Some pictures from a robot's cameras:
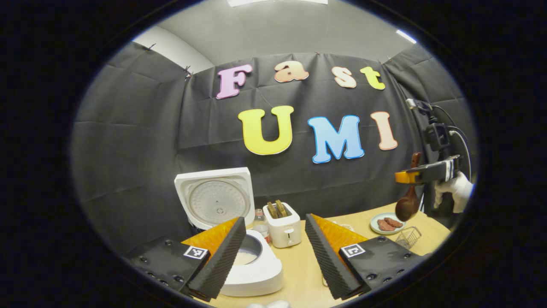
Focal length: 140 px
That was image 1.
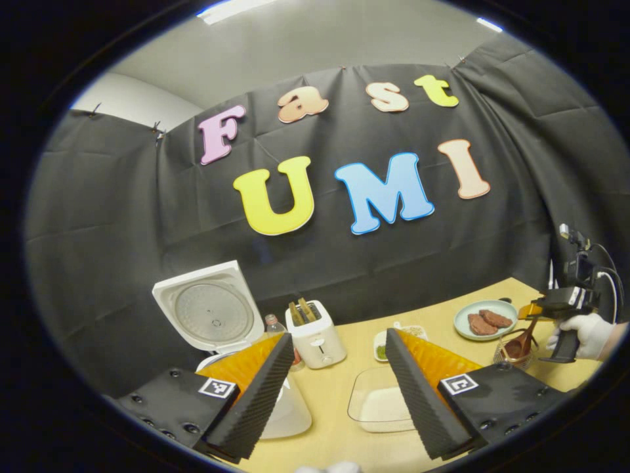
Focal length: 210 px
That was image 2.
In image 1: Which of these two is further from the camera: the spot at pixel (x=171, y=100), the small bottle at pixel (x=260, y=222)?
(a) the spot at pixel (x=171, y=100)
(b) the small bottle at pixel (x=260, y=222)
(a) the spot at pixel (x=171, y=100)
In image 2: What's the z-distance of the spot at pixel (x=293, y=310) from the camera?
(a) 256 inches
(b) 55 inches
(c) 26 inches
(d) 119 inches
(c) 26 inches
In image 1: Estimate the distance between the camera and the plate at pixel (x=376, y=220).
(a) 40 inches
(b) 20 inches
(b) 20 inches
